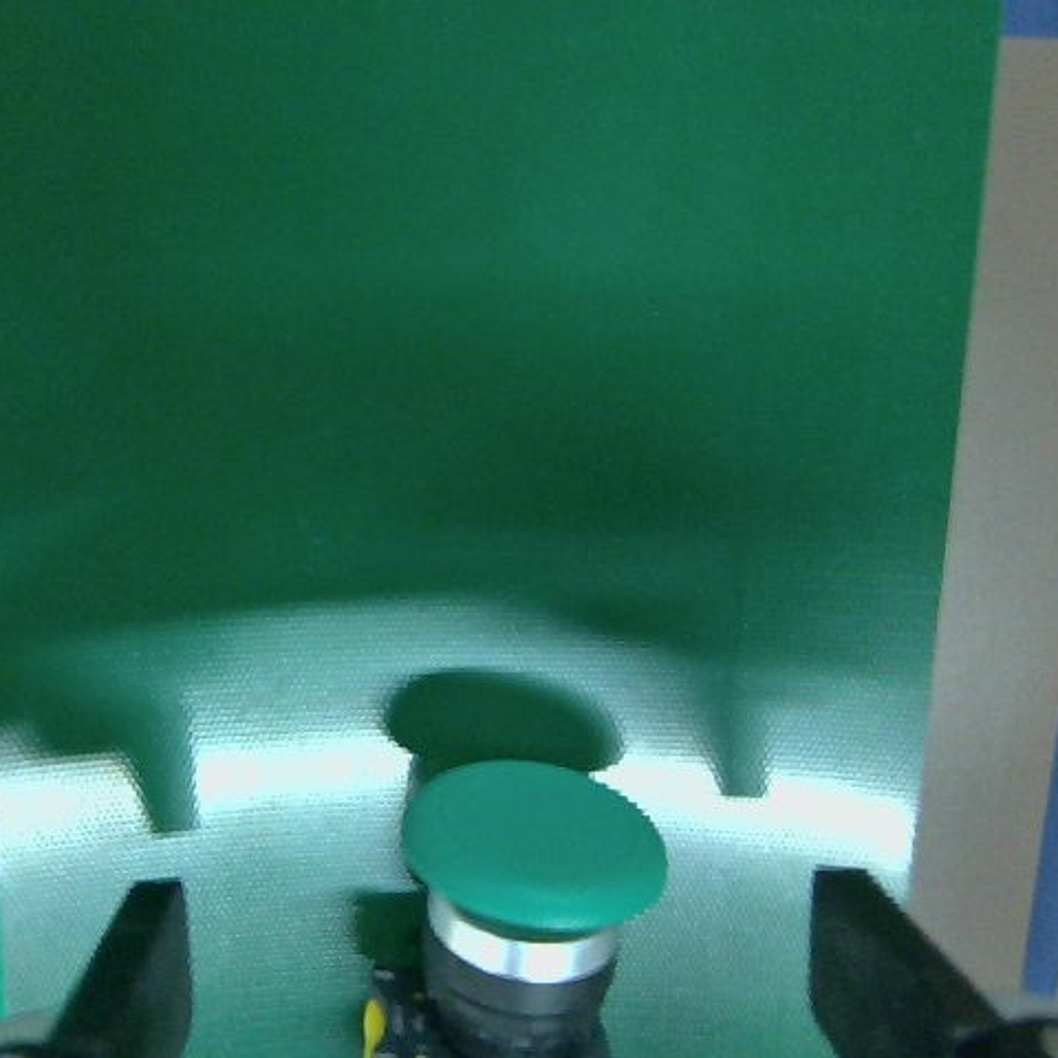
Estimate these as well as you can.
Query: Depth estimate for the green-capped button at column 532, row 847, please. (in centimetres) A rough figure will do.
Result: 15
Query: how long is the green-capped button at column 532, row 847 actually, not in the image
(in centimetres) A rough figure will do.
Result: 4
